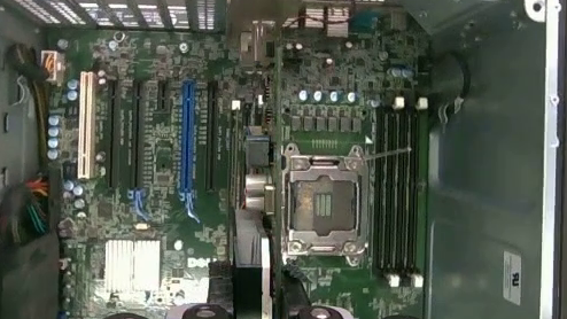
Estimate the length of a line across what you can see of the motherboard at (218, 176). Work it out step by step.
True size ~ 30.5 cm
Opposite edges: (63, 186), (426, 164)
Size in pixels = sqrt((426 - 63)**2 + (186 - 164)**2) = 364 px
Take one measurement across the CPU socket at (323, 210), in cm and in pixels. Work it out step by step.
True size ~ 8.3 cm
Opposite edges: (323, 254), (325, 156)
Size in pixels = sqrt((325 - 323)**2 + (254 - 156)**2) = 98 px
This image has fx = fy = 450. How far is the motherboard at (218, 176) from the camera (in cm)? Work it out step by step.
Depth = focal length * true size / size in pixels = 450 * 30.5 / 364 = 37.7 cm
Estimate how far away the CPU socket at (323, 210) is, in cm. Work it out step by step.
Depth = focal length * true size / size in pixels = 450 * 8.3 / 98 = 38.1 cm
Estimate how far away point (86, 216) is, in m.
0.37
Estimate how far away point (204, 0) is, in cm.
29.3
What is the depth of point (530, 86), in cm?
25.4
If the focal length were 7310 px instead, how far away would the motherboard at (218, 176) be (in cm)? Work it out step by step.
Depth = focal length * true size / size in pixels = 7310 * 30.5 / 364 = 612.5 cm
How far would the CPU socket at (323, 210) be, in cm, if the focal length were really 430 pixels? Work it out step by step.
Depth = focal length * true size / size in pixels = 430 * 8.3 / 98 = 36.4 cm
